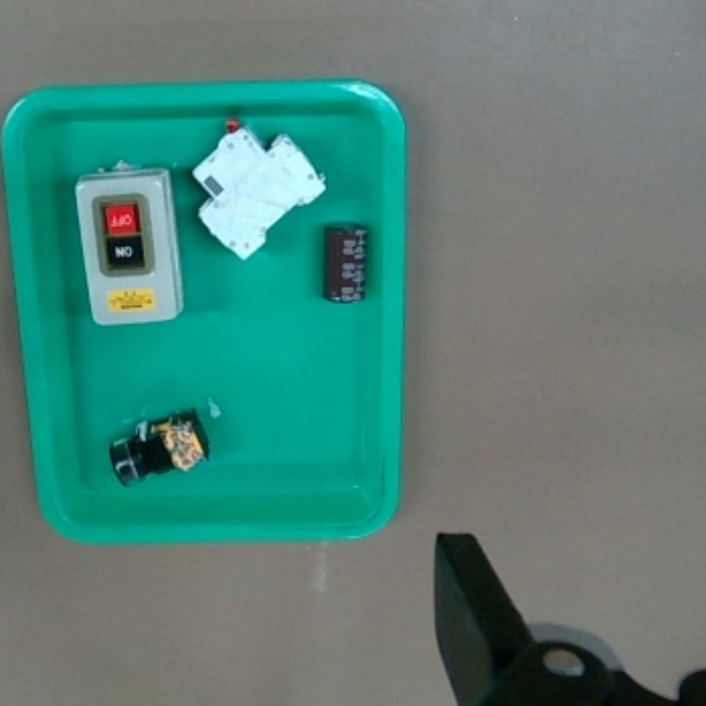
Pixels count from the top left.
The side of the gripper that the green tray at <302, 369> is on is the right.
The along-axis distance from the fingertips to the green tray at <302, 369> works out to 41 centimetres.
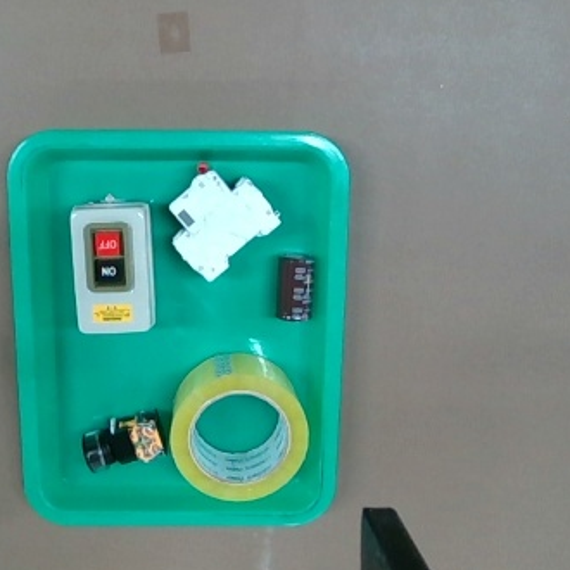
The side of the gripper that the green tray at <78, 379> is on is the left.
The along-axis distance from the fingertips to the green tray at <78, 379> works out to 40 centimetres.
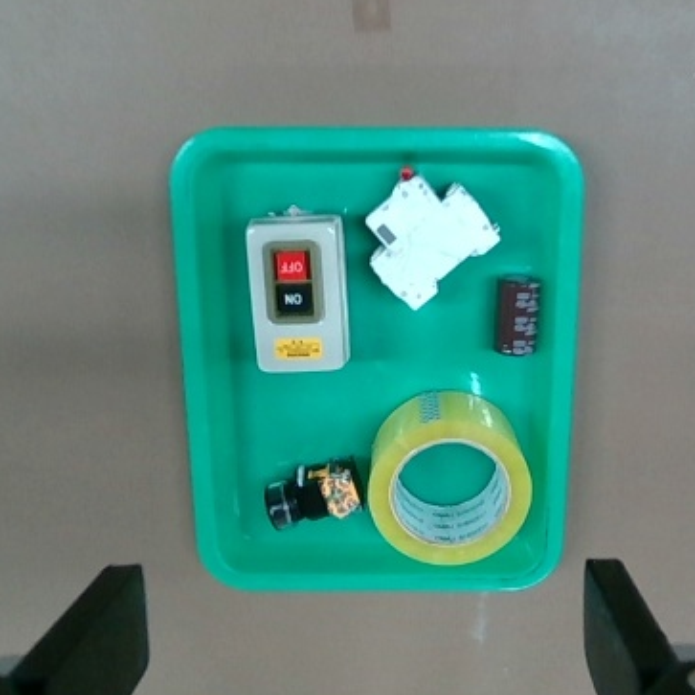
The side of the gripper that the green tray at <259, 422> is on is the left.
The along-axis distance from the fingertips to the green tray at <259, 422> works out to 37 centimetres.
